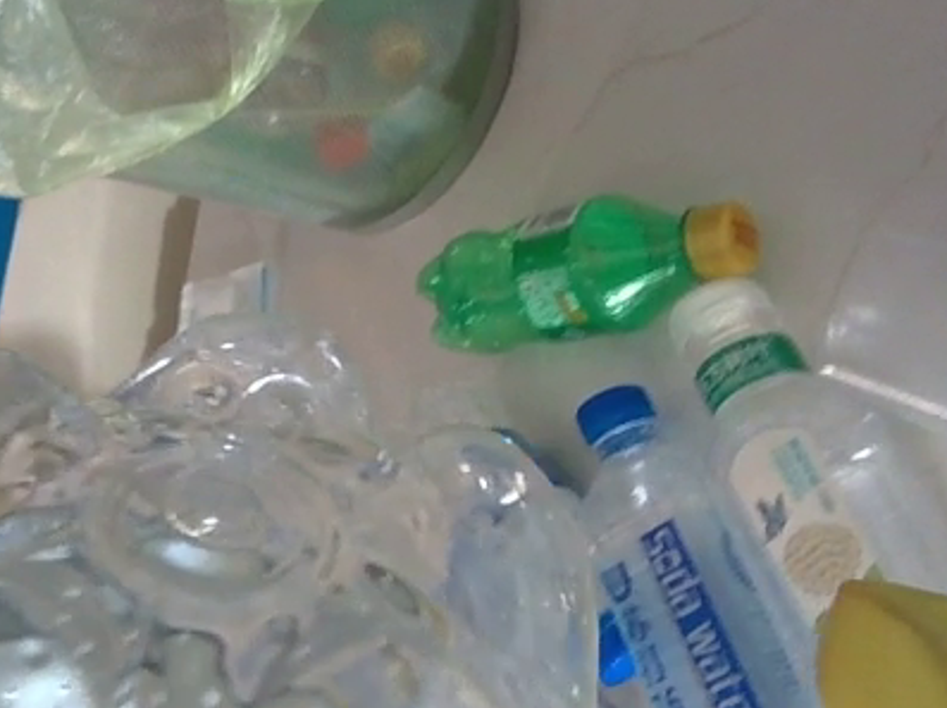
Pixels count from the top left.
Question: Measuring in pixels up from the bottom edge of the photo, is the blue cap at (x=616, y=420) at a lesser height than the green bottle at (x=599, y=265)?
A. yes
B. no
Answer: A.

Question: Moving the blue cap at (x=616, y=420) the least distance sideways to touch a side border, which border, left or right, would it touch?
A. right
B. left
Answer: A.

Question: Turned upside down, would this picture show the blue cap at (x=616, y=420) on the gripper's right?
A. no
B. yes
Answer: A.

